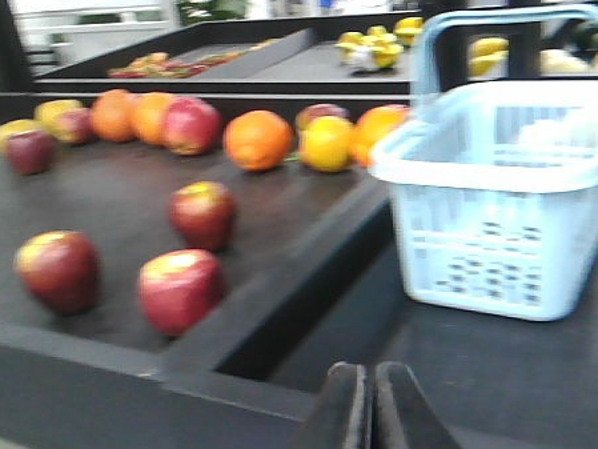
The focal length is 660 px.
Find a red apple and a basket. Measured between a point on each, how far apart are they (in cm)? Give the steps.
Red apple: at (56, 263), depth ≈ 65.9 cm
Basket: at (529, 239), depth ≈ 53.5 cm
Gap in the image plane ≈ 43.9 cm
Depth gap = 65.9 - 53.5 = 12.4 cm
Total distance = √(gap in the image plane² + depth gap²) = √(43.9² + 12.4²) = 45.6 cm
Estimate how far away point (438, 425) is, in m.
0.093
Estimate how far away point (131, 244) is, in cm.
83.9
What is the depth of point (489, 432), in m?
0.470
